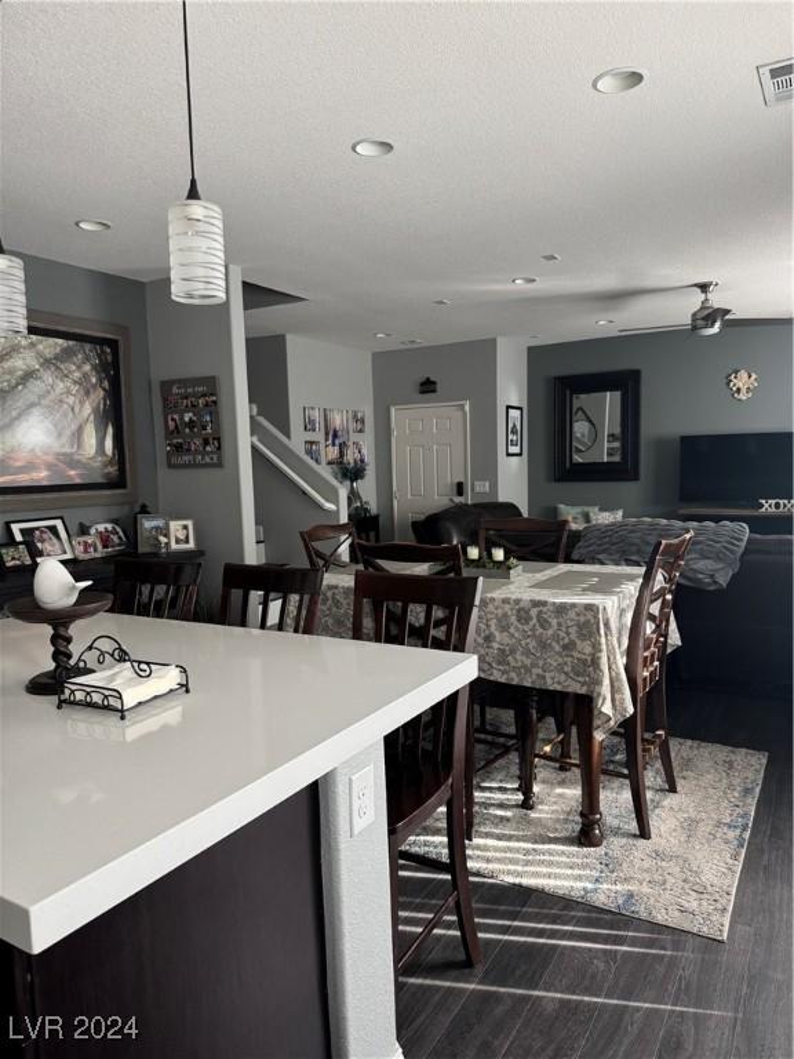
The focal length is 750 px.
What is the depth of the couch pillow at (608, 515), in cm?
825.0
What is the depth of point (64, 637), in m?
1.63
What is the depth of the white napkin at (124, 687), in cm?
154.7
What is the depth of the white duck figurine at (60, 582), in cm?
161.4
